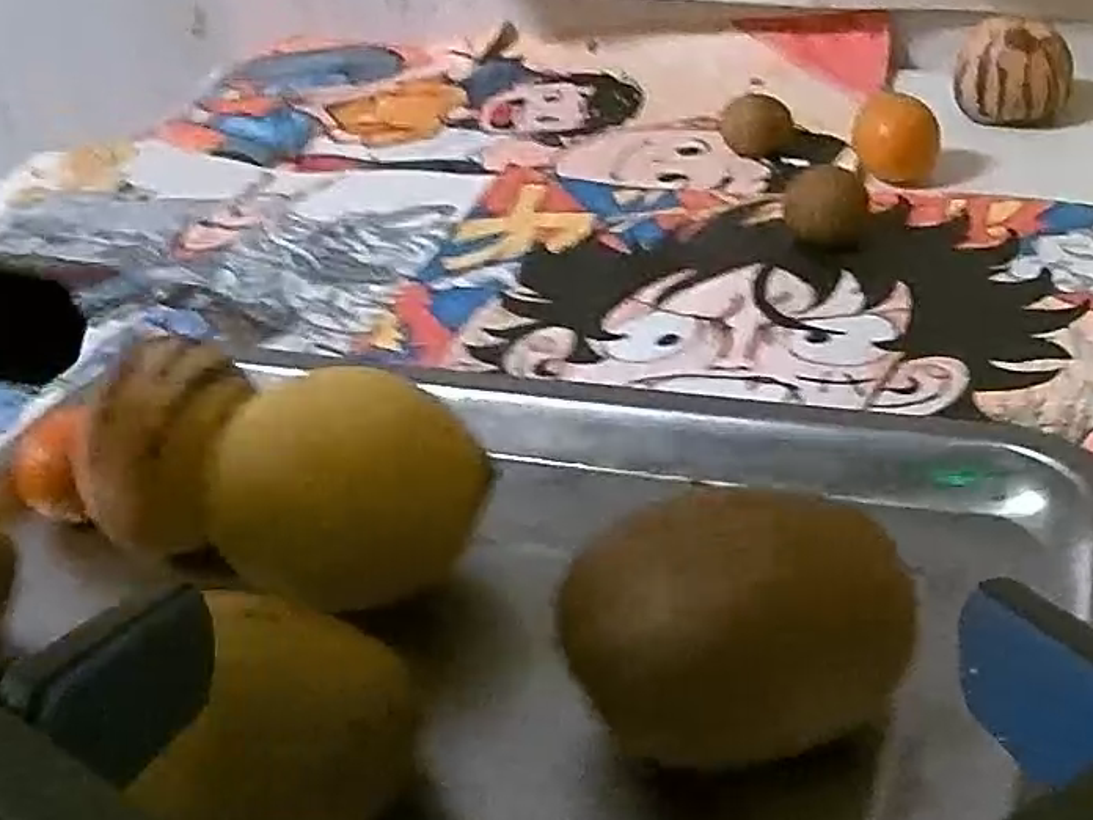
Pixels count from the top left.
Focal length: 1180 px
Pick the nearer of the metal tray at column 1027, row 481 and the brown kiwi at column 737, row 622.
the brown kiwi
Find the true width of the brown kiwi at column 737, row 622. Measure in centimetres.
6.1 centimetres
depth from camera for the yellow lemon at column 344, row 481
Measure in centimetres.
23.7 centimetres
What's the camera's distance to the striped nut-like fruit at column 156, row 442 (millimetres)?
262 millimetres
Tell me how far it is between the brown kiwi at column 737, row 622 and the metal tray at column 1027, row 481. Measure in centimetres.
10.5 centimetres
